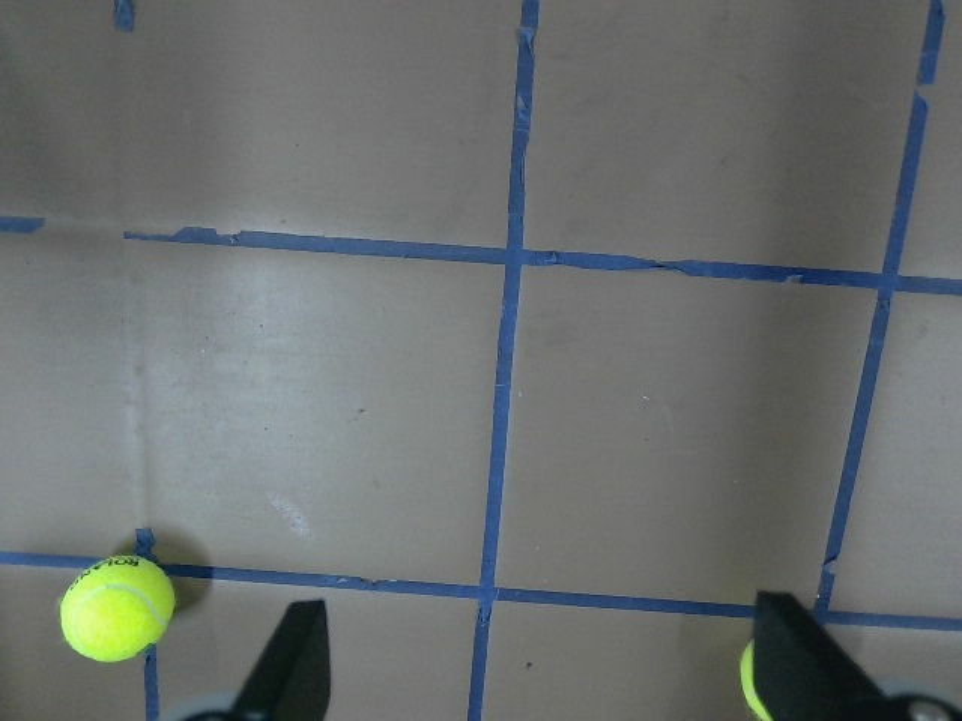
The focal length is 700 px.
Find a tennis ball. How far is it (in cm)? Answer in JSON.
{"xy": [117, 604], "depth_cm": 44.6}
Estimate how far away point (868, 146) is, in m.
0.423
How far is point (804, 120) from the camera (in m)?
0.421
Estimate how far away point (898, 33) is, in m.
0.408
